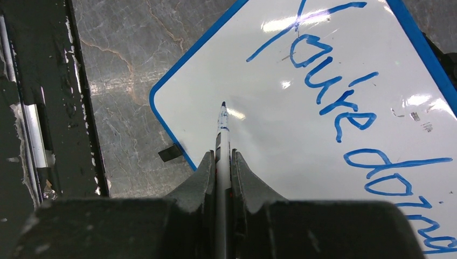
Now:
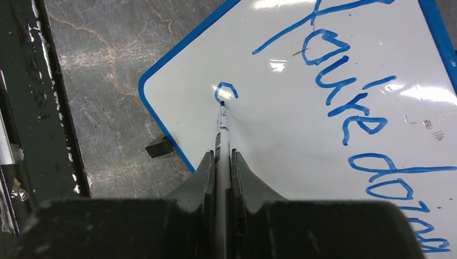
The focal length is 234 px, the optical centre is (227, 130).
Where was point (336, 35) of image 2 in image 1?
[318, 38]
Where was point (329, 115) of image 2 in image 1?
[320, 113]
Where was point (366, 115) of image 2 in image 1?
[355, 111]
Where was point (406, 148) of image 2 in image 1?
[398, 141]
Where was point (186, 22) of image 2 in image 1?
[195, 40]
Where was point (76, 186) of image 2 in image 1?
[98, 188]
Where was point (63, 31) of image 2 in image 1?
[91, 53]
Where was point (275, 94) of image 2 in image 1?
[270, 96]
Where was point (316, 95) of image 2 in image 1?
[306, 95]
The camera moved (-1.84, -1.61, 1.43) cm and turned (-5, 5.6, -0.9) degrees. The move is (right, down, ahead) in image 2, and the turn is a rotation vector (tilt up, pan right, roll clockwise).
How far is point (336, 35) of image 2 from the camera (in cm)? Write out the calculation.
In image 1: (318, 38)
Lens distortion: small
Without the rotation = (318, 38) rotated by (5, -5.6, 0.9) degrees = (297, 18)
Parallax in x = 297 − 336 = -39 px
Pixels from centre = 297 − 227 = 70 px
Depth = (focal length × move right − pixels from centre × move ahead) / parallax = (234 × (-1.84) − 70 × 1.43) / (-39) = (-430.56 − 100.1) / (-39) = -530.66 / (-39) = 13.6 cm
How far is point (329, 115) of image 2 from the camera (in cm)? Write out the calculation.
In image 1: (320, 113)
Lens distortion: small
Without the rotation = (320, 113) rotated by (5, -5.6, 0.9) degrees = (296, 94)
Parallax in x = 296 − 329 = -33 px
Pixels from centre = 296 − 227 = 69 px
Depth = (focal length × move right − pixels from centre × move ahead) / parallax = (234 × (-1.84) − 69 × 1.43) / (-33) = (-430.56 − 98.67) / (-33) = -529.23 / (-33) = 16.0 cm
